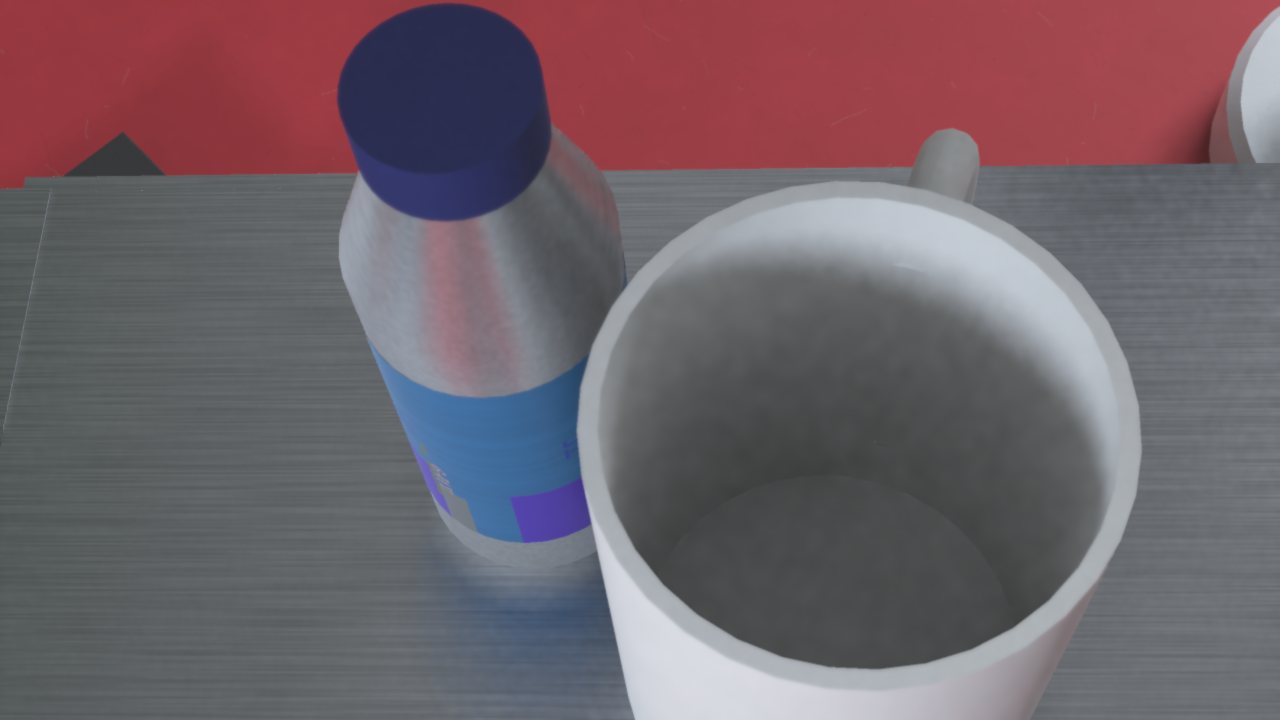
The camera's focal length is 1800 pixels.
Could you estimate how far the bottle @ 478,272 is from the camera?
[A] 89 mm
[B] 156 mm
[C] 276 mm
-> C
Which is further off, the mug @ 854,457 or the point at 1278,128?
[A] the point at 1278,128
[B] the mug @ 854,457
-> A
Tell me how far into the scene the point at 568,113 sits, measured from the camera.
[A] 985 mm
[B] 691 mm
-> B
Is the point at 357,673 or the point at 661,339 the nearer one?
[A] the point at 661,339
[B] the point at 357,673
-> A
